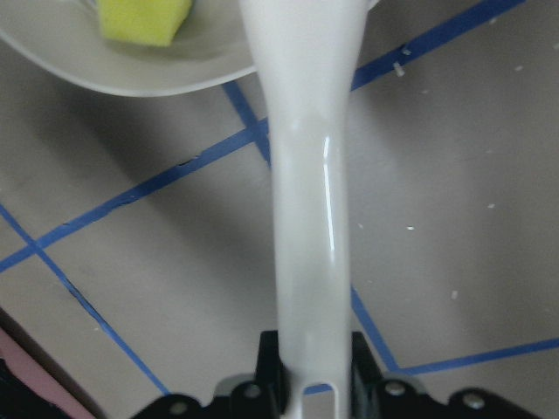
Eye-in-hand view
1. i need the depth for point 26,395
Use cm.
~41.6 centimetres
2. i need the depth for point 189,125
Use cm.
~26.7 centimetres
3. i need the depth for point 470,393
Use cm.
~10.7 centimetres
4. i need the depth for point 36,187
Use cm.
~32.2 centimetres
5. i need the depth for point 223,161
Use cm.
~27.5 centimetres
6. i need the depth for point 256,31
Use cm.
~12.1 centimetres
